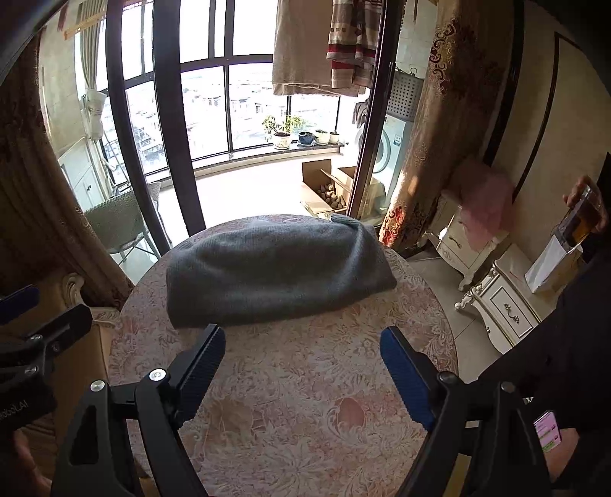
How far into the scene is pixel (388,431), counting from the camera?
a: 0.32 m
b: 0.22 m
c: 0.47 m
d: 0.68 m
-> a
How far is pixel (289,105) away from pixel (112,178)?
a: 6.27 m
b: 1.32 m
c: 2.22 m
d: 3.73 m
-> c
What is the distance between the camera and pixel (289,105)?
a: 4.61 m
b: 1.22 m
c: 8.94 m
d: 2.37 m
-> d
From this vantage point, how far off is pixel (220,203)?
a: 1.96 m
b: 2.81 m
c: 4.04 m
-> a
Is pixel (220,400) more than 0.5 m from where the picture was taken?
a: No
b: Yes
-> a
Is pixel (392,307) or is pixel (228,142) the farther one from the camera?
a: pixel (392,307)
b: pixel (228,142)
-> b
